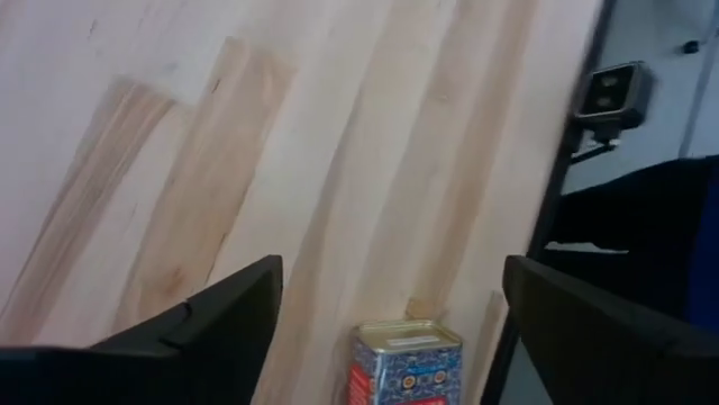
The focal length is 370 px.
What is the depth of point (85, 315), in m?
0.190
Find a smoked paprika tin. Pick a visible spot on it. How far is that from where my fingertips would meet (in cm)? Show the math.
Where the fingertips would meet: at (396, 269), depth ≈ 11.0 cm
Smoked paprika tin: at (406, 371), depth ≈ 21.6 cm
Forward = object depth − fingertip depth = 21.6 − 11.0 = 10.6 cm
Right of the fingertips ≈ 1.6 cm
Down from the fingertips ≈ 8.0 cm
Distance = √(forward² + right² + down²) = √(10.6² + 1.6² + 8.0²) = 13.4 cm
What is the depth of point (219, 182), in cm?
21.4
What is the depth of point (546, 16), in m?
0.311
